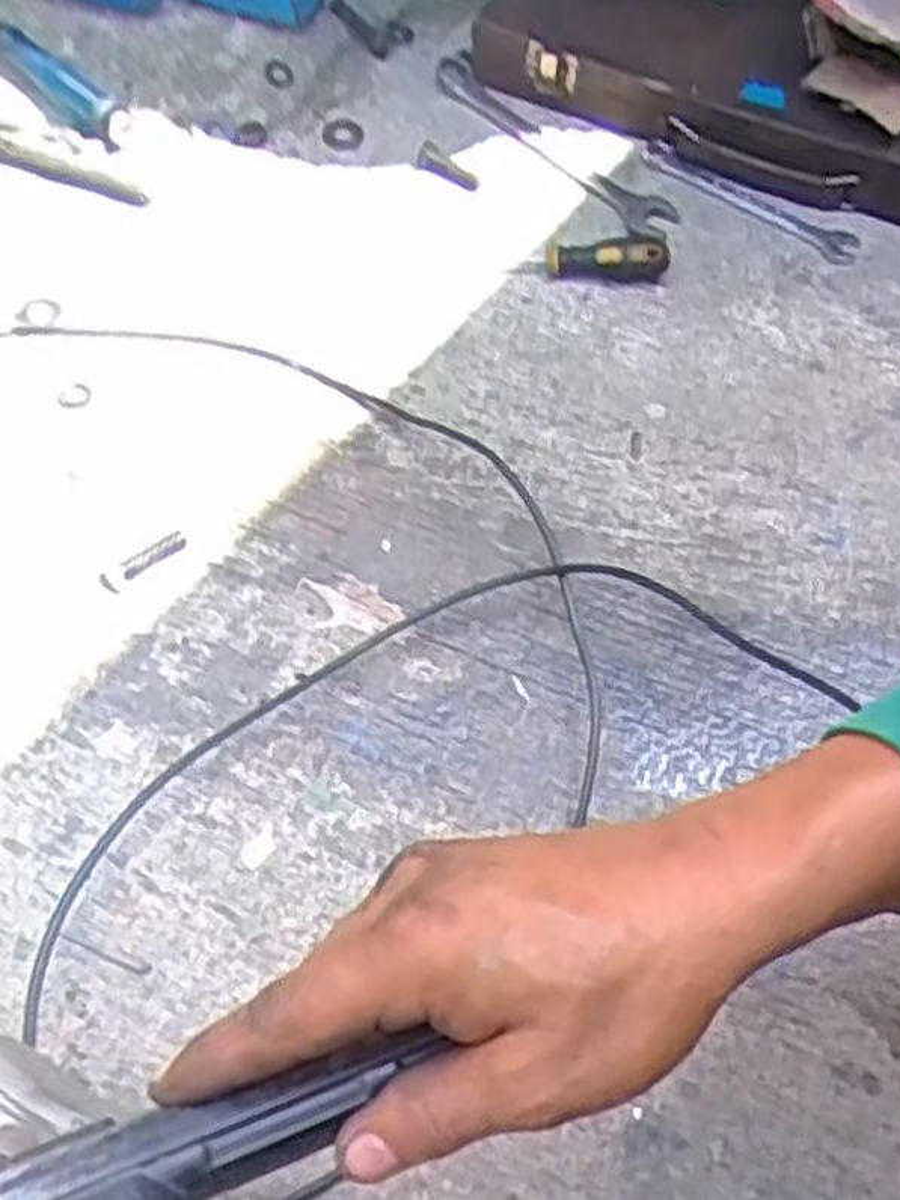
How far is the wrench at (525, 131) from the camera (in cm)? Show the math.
Edges: (442, 58), (670, 223)
Real size across the line of sight ~ 19.7 cm
Size in pixels = sqrt((670 - 442)**2 + (223 - 58)**2) = 281 px
Focal length ~ 1180 px
Depth = focal length * real size / size in pixels = 1180 * 19.7 / 281 = 82.7 cm
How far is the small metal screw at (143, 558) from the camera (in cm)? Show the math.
Edges: (102, 587), (186, 537)
Real size across the line of sight ~ 5.2 cm
Size in pixels = sqrt((186 - 102)**2 + (587 - 537)**2) = 98 px
Depth = focal length * real size / size in pixels = 1180 * 5.2 / 98 = 62.6 cm
